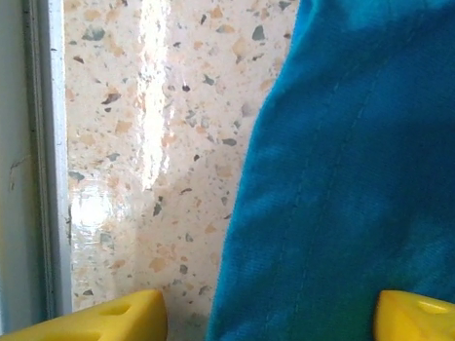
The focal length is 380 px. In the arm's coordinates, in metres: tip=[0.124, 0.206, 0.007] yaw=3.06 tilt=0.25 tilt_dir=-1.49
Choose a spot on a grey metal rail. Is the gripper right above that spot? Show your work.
Grey metal rail: pixel (1, 125)
Where the gripper would land: (271, 309)
Offset right in the image: about -0.064 m
Offset up in the image: about 0.045 m
Image right, in the arm's axes = (cos(yaw), sin(yaw)) = (cos(3.06), sin(3.06)) = (-0.997, 0.082)
Image up, in the arm's axes = (-sin(yaw), cos(yaw)) = (-0.082, -0.997)
Move = offset right * image right + offset up * image up = -0.064 * (-0.997, 0.082) + 0.045 * (-0.082, -0.997) = (0.060, -0.050) m
New position = tip + move = (0.124, 0.206) + (0.060, -0.050) = (0.184, 0.156) m
Distance to move = sqrt(0.060^2 + (-0.050)^2) = 0.078 m
Lined up (within 0.02 m)? 0.078 >= 0.02, so no
